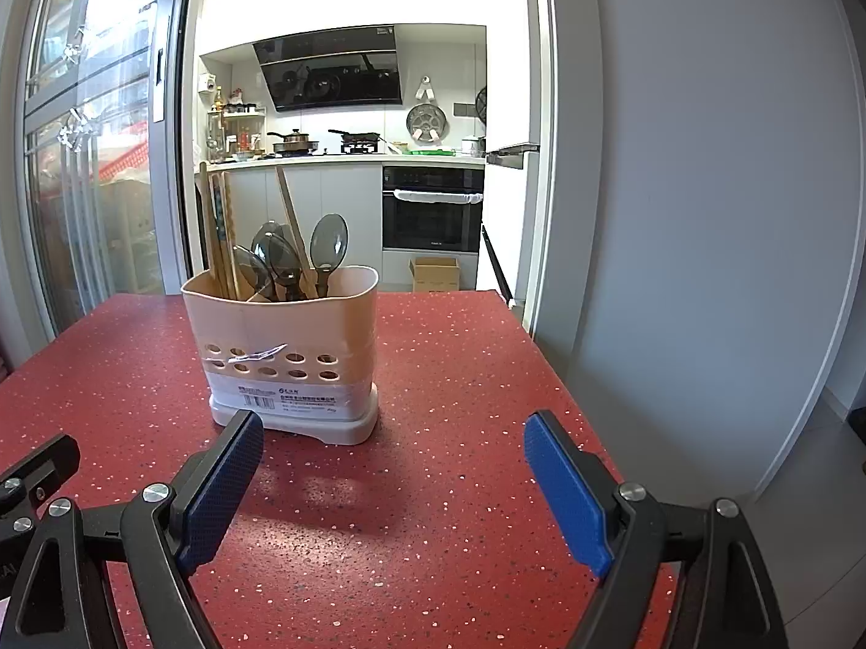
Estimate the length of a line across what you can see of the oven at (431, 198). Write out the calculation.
Physical span ≈ 44.8 cm
Opposite edges: (430, 250), (433, 167)
Span in pixels = √((433 - 430)² + (250 - 167)²) = 83 px
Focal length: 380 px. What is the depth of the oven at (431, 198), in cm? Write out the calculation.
Distance = focal length × physical span / span in pixels = 380 × 44.8 / 83 = 205.1 cm
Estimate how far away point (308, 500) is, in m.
0.244
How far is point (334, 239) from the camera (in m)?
0.312
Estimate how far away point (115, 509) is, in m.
0.062
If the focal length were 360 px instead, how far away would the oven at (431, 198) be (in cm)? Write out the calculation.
Distance = focal length × physical span / span in pixels = 360 × 44.8 / 83 = 194.3 cm
